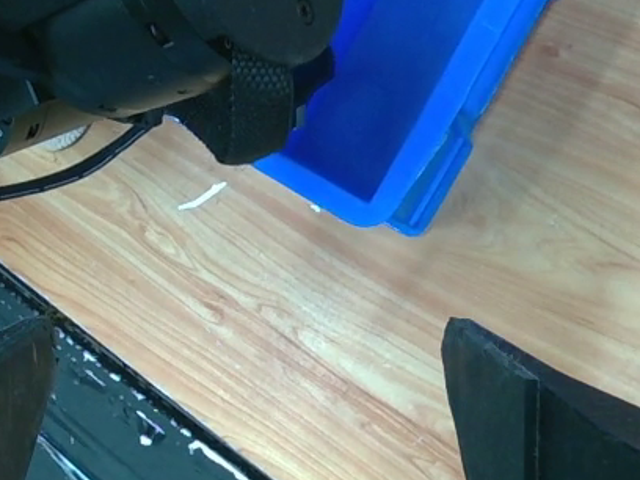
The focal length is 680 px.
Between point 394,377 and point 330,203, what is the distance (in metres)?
0.114

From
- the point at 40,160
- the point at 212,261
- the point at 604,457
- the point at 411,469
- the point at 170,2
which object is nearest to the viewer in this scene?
the point at 604,457

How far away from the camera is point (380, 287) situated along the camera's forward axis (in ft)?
1.152

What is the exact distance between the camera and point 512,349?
0.121m

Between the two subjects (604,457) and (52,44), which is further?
(52,44)

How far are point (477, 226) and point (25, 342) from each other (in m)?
0.251

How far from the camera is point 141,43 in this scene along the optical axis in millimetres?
133

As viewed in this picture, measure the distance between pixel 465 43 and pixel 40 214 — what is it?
0.302 meters

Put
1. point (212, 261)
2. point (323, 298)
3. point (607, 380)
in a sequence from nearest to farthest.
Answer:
1. point (607, 380)
2. point (323, 298)
3. point (212, 261)

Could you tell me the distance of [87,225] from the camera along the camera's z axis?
42.0cm

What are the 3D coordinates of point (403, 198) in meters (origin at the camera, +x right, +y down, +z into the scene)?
(0.034, -0.017, 0.278)

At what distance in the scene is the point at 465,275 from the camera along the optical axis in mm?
337

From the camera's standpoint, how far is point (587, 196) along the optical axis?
0.323m

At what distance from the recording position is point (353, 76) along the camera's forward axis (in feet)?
1.200

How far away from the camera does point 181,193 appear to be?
399mm

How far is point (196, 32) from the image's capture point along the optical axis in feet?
0.412

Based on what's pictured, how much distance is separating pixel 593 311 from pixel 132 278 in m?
0.255

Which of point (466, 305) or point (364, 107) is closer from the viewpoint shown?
point (466, 305)

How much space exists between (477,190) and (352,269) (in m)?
0.075

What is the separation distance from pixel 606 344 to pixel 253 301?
17.8 cm

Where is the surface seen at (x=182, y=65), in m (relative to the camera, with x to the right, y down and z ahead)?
(-0.028, -0.035, 0.135)

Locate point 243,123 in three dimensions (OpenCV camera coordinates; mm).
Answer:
(-17, -26, 151)
